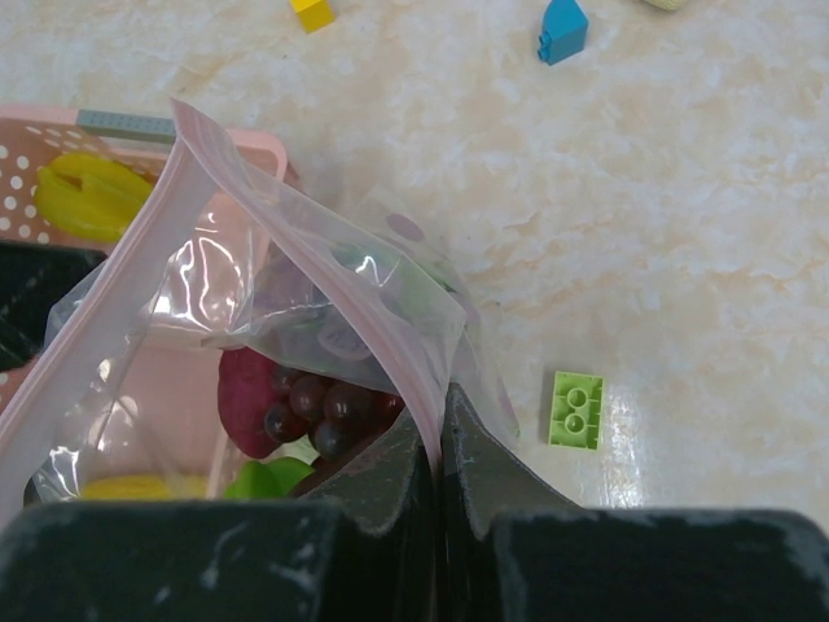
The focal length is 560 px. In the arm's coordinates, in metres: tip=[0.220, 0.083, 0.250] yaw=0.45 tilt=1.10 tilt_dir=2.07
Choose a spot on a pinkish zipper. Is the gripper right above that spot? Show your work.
Pinkish zipper: pixel (74, 376)
Going straight down, the gripper lands at: (440, 392)
Gap right in the picture ≈ -0.082 m
Gap up in the picture ≈ 0.001 m
Picture right, in the arm's axes = (cos(yaw), sin(yaw)) = (cos(0.45), sin(0.45)) = (0.900, 0.435)
Picture up, in the arm's axes = (-sin(yaw), cos(yaw)) = (-0.435, 0.900)
Move = gap right * picture right + gap up * picture up = -0.082 * (0.900, 0.435) + 0.001 * (-0.435, 0.900) = (-0.074, -0.035) m
Goal = tip + move = (0.220, 0.083) + (-0.074, -0.035) = (0.146, 0.048) m
Length of the move = sqrt((-0.074)^2 + (-0.035)^2) = 0.082 m
Lined up (within 0.02 m)? 0.082 >= 0.02, so no
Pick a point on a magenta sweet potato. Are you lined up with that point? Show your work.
Magenta sweet potato: pixel (245, 395)
Going straight down, the gripper lands at: (440, 392)
Gap right in the picture ≈ -0.108 m
Gap up in the picture ≈ 0.009 m
Picture right, in the arm's axes = (cos(yaw), sin(yaw)) = (cos(0.45), sin(0.45)) = (0.900, 0.435)
Picture up, in the arm's axes = (-sin(yaw), cos(yaw)) = (-0.435, 0.900)
Move = gap right * picture right + gap up * picture up = -0.108 * (0.900, 0.435) + 0.009 * (-0.435, 0.900) = (-0.101, -0.039) m
Goal = tip + move = (0.220, 0.083) + (-0.101, -0.039) = (0.119, 0.044) m
Length of the move = sqrt((-0.101)^2 + (-0.039)^2) = 0.108 m
Lined up (within 0.02 m)? 0.108 >= 0.02, so no
